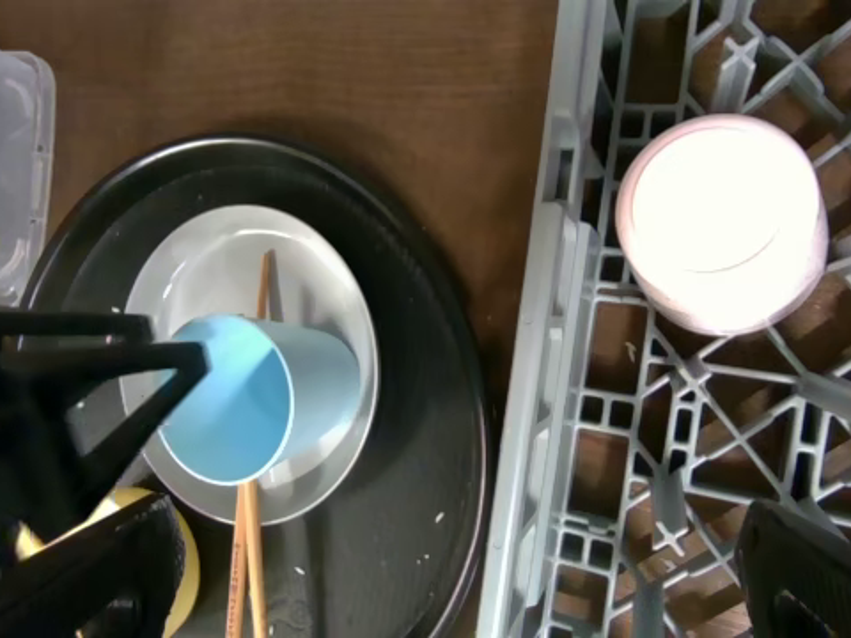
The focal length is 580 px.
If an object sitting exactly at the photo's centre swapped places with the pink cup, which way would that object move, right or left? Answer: Right.
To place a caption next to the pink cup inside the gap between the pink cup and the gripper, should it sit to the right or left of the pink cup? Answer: Left.
